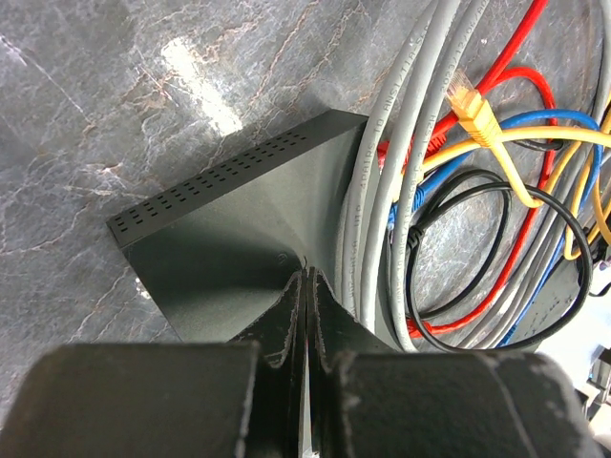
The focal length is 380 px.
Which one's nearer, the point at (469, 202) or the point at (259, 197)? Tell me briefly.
Going with the point at (259, 197).
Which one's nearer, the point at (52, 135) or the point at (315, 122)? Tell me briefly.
Going with the point at (52, 135).
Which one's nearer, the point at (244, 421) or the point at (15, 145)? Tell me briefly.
Going with the point at (244, 421).
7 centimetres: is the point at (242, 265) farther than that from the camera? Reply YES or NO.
YES
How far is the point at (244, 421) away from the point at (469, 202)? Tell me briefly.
About 25 centimetres apart.
